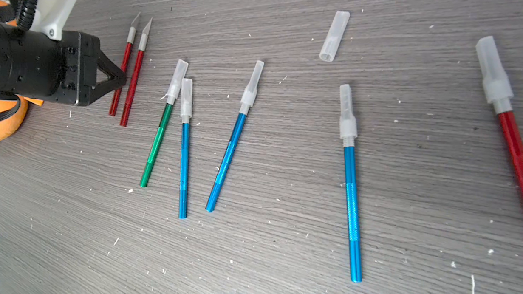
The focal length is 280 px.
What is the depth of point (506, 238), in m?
0.177
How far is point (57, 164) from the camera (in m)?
0.430
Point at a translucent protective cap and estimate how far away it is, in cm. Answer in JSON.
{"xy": [342, 17], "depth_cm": 24.9}
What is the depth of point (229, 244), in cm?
26.9
